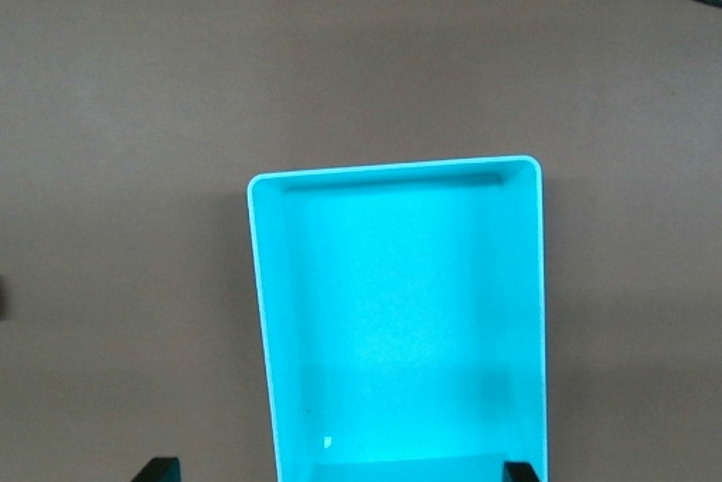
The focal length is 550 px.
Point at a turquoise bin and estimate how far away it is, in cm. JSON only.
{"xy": [399, 271], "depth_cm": 55.8}
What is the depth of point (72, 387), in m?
0.58
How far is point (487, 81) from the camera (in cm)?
53.3
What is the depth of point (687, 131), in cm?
54.0
